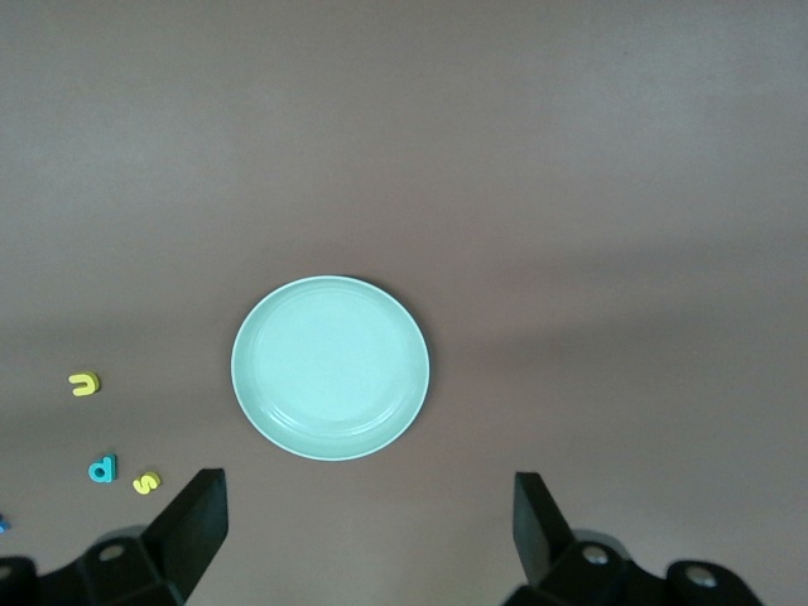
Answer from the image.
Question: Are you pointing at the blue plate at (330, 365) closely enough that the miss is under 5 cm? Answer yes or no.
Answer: no

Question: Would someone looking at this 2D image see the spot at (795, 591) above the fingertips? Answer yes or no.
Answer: No.

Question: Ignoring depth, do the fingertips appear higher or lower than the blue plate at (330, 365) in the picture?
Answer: The fingertips are lower in the picture.

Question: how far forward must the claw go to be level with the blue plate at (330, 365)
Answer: Estimated 14 in.

